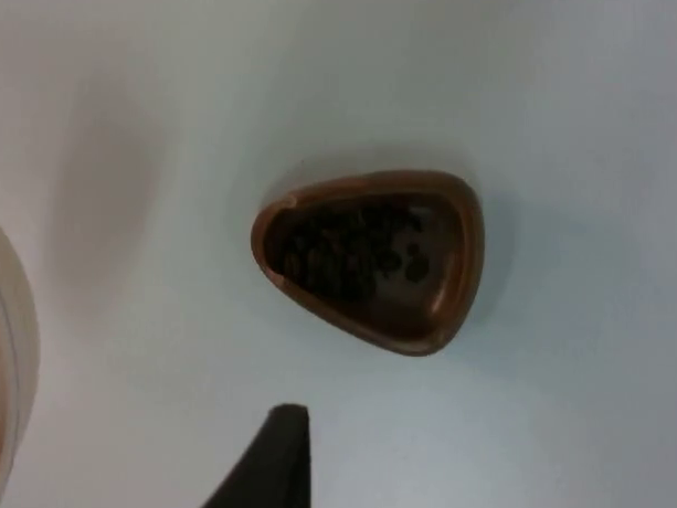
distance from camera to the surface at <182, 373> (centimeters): 30.2
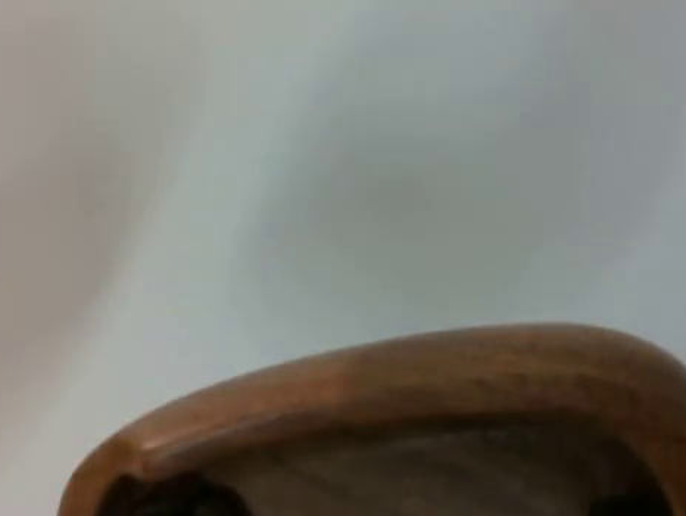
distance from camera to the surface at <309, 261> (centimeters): 25.5
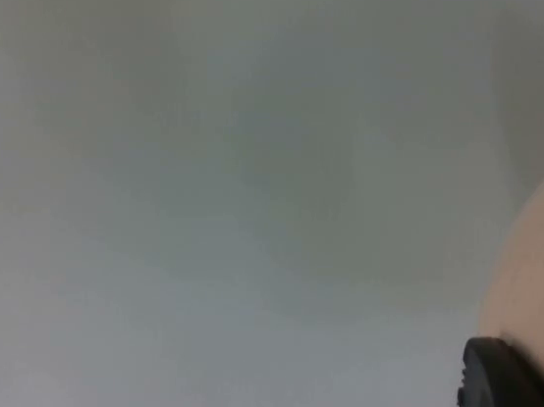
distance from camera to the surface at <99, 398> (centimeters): 25.6
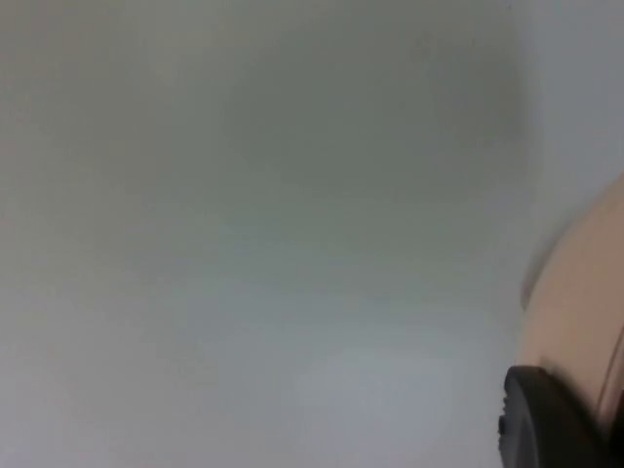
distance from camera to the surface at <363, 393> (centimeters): 28.9
